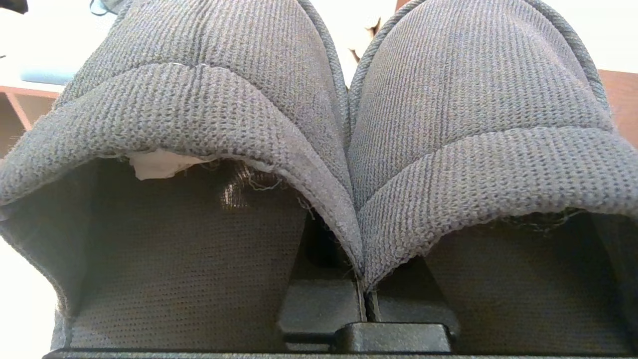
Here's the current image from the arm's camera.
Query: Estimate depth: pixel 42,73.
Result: roughly 0.691 m
